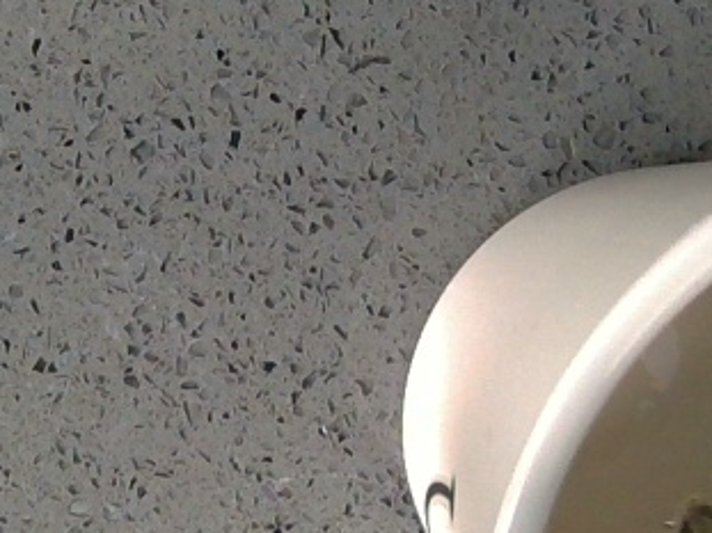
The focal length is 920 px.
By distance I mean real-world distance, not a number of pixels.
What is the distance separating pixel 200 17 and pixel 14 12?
0.032m

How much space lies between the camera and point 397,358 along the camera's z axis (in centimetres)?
16.5

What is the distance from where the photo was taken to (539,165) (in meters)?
0.165

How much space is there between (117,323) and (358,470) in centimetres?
5.1

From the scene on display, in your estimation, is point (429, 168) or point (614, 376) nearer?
point (614, 376)

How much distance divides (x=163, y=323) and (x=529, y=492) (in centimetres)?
9.8

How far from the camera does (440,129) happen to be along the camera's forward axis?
163 millimetres

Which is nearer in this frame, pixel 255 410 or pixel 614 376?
pixel 614 376

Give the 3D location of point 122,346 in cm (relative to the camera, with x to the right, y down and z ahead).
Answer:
(-4.2, 1.4, 16.0)

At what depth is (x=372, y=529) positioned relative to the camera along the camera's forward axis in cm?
16.7

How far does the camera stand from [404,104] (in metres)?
0.163

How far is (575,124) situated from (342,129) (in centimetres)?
4.0

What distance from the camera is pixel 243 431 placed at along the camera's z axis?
16.3 centimetres

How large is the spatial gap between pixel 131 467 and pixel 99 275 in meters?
0.036

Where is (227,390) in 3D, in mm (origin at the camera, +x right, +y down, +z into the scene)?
(-23, 22, 162)

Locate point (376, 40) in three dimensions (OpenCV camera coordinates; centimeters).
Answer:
(0.3, -3.9, 16.2)

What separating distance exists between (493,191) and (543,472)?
0.310ft

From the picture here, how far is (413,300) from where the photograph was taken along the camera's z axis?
16.5 centimetres

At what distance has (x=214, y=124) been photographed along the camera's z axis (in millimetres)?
159

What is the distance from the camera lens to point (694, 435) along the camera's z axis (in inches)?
6.60

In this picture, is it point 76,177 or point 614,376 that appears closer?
point 614,376
